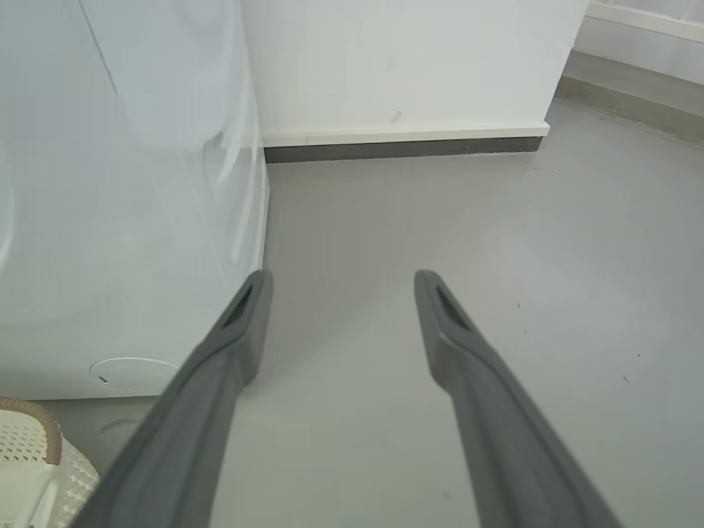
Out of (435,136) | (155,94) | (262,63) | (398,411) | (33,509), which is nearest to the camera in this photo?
(155,94)

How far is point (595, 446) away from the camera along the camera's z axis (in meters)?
0.461

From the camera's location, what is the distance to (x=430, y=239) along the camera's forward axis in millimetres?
715

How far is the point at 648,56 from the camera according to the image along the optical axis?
1.157m

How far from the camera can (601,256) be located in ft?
2.251

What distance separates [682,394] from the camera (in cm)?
50.6

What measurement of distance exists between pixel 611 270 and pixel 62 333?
0.823 metres

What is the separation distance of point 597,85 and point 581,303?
84.4 centimetres

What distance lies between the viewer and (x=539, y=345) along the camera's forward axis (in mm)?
559

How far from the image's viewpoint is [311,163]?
35.12 inches

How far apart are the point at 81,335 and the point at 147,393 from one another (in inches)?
5.75

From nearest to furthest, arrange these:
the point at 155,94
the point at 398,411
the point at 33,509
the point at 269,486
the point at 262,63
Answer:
the point at 155,94 < the point at 33,509 < the point at 269,486 < the point at 398,411 < the point at 262,63

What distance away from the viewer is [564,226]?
2.425 ft

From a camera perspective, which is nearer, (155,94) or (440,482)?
(155,94)

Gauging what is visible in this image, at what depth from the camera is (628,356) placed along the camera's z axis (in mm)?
548

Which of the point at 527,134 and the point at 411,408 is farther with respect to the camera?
the point at 527,134

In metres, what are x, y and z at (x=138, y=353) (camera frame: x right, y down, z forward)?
(-0.231, 0.097, 0.379)

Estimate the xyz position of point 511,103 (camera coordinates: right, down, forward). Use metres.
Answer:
(0.365, -0.370, 0.831)

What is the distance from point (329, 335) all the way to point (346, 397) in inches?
3.99

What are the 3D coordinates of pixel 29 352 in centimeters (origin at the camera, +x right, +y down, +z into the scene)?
(-33.8, 9.3, 35.5)

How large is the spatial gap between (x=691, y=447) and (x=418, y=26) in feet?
2.642

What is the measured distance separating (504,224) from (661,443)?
430 millimetres
